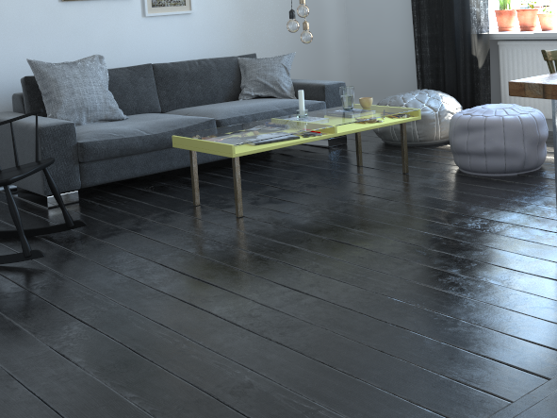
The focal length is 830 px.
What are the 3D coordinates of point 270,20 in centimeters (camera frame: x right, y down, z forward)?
(-8, -163, 714)

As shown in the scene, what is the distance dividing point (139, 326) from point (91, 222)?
5.41ft

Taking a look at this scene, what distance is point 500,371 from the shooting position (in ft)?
8.18

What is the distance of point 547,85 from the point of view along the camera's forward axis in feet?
10.6

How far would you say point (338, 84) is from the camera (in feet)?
20.4

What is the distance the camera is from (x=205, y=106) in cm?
616

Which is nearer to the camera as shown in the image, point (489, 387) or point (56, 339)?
point (489, 387)

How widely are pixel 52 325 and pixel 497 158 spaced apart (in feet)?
9.07

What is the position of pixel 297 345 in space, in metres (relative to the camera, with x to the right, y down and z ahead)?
(0.07, 0.43, 2.81)

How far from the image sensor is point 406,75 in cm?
718

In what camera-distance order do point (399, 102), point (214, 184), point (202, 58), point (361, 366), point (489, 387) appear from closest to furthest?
1. point (489, 387)
2. point (361, 366)
3. point (214, 184)
4. point (399, 102)
5. point (202, 58)

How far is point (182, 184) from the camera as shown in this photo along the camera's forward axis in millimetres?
5405

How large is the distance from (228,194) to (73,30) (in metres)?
2.04

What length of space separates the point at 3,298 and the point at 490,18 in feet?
15.0

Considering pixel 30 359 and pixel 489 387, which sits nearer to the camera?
pixel 489 387

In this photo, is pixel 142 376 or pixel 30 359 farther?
pixel 30 359

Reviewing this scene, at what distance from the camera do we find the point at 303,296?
10.6ft

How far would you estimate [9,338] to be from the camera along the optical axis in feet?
10.2

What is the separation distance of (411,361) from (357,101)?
5364 mm

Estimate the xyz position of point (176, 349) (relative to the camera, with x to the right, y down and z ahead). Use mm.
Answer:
(-325, 444, 2878)

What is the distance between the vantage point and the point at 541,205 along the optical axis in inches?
165

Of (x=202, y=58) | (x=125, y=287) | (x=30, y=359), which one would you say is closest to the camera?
(x=30, y=359)

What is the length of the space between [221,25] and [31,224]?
2795 millimetres
